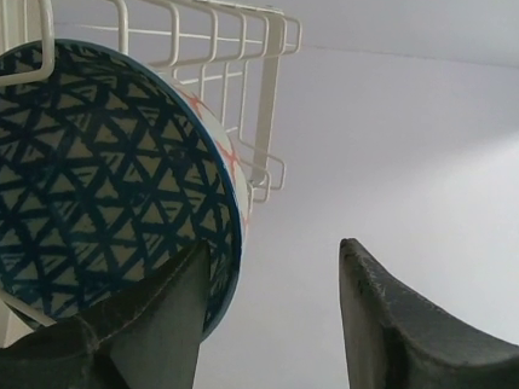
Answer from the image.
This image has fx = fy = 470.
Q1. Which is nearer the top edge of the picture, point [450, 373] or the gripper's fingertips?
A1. the gripper's fingertips

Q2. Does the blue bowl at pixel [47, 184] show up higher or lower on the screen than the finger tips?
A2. higher

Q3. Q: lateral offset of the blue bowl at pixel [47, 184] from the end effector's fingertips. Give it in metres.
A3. 0.090 to the left

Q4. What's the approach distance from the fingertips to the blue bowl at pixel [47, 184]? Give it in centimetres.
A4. 3.8

